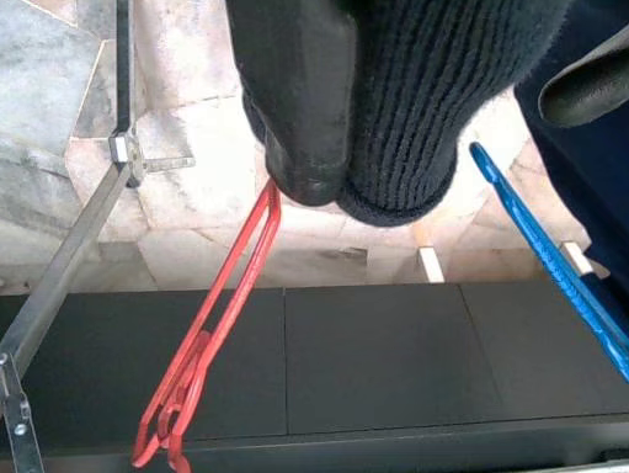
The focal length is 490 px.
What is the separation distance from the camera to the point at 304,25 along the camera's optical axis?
65 millimetres

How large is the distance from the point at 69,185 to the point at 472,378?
2.914 ft

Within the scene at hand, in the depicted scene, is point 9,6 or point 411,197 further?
point 9,6

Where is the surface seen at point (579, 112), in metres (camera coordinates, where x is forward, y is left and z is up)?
(0.120, -0.067, 0.032)

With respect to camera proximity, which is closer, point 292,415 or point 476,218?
point 292,415

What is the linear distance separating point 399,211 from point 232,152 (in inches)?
37.60

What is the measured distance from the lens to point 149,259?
117.6 cm

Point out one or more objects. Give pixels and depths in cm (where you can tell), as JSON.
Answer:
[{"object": "garment", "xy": [458, 54], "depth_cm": 6.2}, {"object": "red hanger", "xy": [206, 351]}]

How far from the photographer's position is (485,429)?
2.441 ft

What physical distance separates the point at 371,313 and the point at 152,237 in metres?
0.545

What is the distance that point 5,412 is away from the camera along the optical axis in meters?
0.393

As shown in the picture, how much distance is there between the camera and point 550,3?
59 millimetres

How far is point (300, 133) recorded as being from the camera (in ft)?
0.246

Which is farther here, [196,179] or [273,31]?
[196,179]

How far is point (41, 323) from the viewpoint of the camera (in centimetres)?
48.9

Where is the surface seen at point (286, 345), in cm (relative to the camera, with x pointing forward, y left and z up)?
(85.7, 4.9, -19.0)

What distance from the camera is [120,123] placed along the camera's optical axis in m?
0.687

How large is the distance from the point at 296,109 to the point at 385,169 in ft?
0.055
